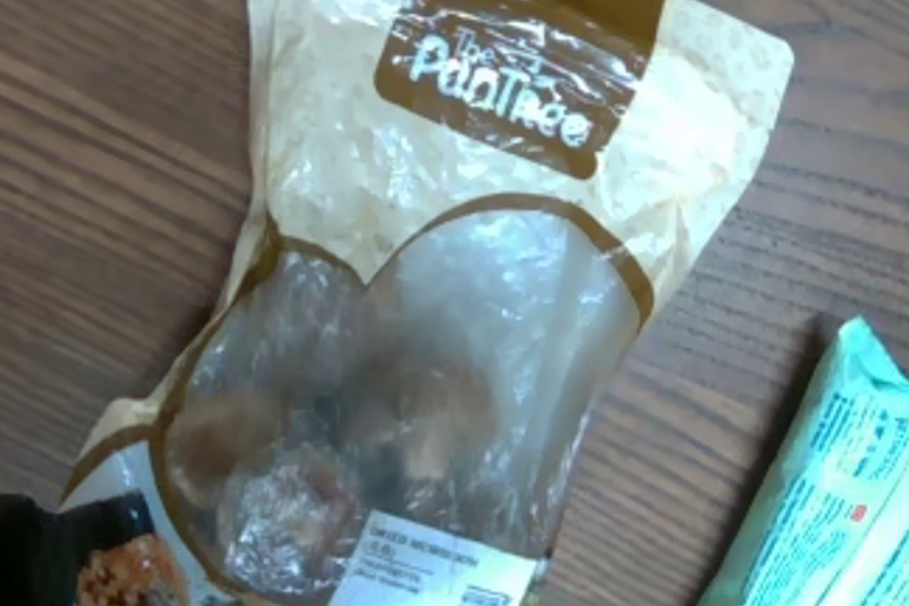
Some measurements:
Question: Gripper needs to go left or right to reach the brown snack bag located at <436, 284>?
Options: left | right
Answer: left

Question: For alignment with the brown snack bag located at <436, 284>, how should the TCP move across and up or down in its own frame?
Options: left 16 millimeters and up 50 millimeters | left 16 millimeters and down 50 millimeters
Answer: left 16 millimeters and down 50 millimeters

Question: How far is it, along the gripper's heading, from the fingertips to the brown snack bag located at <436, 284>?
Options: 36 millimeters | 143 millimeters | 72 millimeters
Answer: 143 millimeters

